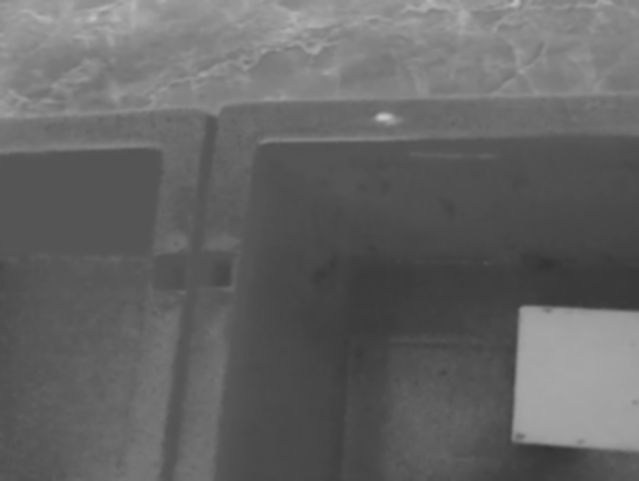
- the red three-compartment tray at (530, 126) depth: 12 cm.
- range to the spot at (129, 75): 25 cm.
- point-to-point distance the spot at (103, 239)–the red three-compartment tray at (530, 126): 13 cm.
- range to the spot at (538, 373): 15 cm.
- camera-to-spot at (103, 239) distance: 21 cm.
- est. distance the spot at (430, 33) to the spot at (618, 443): 14 cm.
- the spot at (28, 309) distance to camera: 23 cm.
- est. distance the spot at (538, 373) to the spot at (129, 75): 18 cm.
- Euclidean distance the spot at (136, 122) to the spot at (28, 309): 11 cm.
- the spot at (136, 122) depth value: 15 cm.
